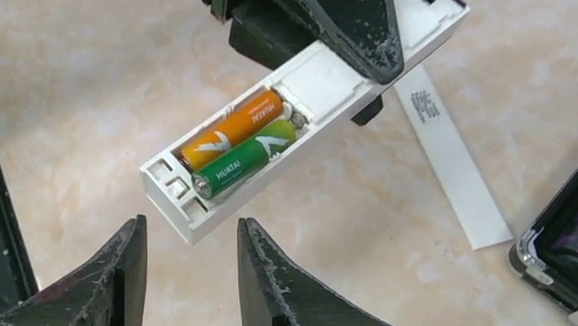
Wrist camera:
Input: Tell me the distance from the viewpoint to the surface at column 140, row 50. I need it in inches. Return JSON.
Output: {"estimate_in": 17.9}
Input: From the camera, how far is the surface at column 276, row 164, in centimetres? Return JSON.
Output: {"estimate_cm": 18.3}
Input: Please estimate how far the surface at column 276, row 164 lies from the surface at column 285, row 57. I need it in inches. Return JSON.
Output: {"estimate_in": 2.7}
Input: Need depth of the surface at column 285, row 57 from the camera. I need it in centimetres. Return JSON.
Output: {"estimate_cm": 23.2}
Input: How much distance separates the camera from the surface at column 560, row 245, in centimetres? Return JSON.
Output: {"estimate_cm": 33.3}
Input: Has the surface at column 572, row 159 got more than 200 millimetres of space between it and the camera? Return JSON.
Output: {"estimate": true}
